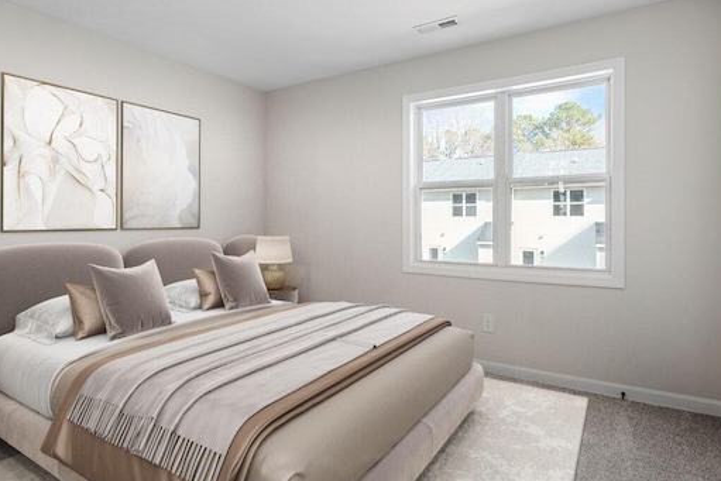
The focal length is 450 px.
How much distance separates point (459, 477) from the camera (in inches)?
87.0

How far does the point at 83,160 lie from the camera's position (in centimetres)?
317

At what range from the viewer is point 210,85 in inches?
166

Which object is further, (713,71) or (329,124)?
(329,124)

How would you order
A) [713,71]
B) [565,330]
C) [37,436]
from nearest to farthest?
[37,436], [713,71], [565,330]

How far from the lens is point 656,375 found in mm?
3195

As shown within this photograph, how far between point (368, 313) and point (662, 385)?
6.71 feet

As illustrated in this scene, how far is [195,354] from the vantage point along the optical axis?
203 centimetres

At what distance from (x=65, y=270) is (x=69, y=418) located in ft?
4.79

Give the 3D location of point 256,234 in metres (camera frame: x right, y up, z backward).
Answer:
(-1.15, 0.07, -4.81)

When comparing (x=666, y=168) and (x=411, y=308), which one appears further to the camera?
(x=411, y=308)

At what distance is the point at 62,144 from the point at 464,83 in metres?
3.15

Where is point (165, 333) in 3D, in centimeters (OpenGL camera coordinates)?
(-117, -55, -262)

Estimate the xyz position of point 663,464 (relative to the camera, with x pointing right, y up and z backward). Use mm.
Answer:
(1532, -1137, -2405)

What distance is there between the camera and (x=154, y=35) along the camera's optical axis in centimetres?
335

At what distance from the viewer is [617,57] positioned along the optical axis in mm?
3225

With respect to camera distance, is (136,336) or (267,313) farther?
(267,313)

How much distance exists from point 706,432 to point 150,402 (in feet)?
10.1

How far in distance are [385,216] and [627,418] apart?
2.34 metres

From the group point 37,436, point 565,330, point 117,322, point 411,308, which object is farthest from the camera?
point 411,308

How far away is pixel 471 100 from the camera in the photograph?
3896mm

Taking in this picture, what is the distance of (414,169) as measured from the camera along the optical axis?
4.16 m

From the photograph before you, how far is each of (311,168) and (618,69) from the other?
275 cm
